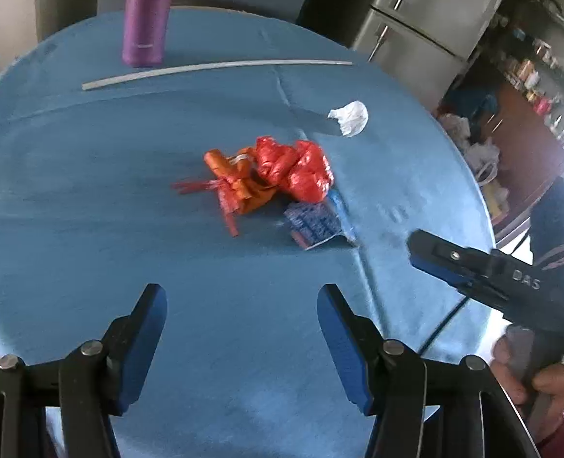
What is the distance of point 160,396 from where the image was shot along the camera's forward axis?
6.69 inches

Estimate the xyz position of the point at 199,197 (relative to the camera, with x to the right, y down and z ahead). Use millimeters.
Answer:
(-76, -29, 267)

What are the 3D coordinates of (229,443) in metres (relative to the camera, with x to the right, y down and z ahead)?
(-0.030, 0.152, 0.169)

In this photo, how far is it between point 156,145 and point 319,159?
16.4 centimetres

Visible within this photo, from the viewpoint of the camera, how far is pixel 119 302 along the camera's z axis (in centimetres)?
19.2

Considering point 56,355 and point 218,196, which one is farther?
point 218,196

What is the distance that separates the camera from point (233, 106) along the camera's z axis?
358mm

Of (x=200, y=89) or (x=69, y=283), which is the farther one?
(x=200, y=89)

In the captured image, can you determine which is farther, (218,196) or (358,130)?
(358,130)

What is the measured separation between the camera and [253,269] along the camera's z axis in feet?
0.820

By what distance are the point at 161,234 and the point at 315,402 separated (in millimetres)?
186

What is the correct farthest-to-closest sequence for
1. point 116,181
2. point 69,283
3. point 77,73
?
point 77,73 → point 116,181 → point 69,283

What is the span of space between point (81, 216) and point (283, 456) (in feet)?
0.825

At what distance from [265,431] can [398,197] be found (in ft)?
1.052

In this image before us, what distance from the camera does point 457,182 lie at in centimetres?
49.7

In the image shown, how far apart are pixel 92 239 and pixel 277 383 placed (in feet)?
0.605

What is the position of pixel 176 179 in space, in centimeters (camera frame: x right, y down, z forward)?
(-9.8, -4.6, 26.7)

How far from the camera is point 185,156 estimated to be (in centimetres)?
28.6

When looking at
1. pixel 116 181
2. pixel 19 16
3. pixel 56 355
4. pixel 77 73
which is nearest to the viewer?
pixel 56 355

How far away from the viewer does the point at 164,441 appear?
0.502ft

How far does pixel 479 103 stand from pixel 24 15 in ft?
6.760

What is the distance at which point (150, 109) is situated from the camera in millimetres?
304

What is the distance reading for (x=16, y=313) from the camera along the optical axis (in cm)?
14.9
